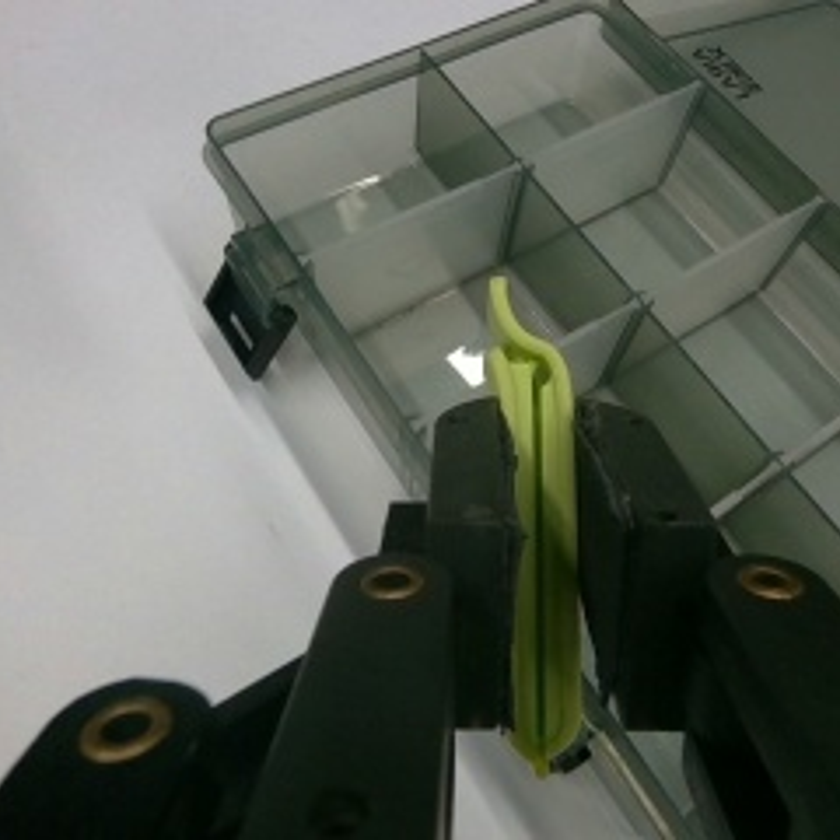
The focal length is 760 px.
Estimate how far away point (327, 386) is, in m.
0.206
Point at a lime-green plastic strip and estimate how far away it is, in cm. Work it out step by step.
Position in the image: (523, 365)
Endpoints: (527, 335), (554, 754)
Span in pixels = √((554 - 527)² + (754 - 335)²) = 420 px
Physical span ≈ 4.8 cm
Distance = focal length · physical span / span in pixels = 760 · 4.8 / 420 = 8.7 cm
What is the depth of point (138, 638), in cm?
17.3
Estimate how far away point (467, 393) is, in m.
0.209
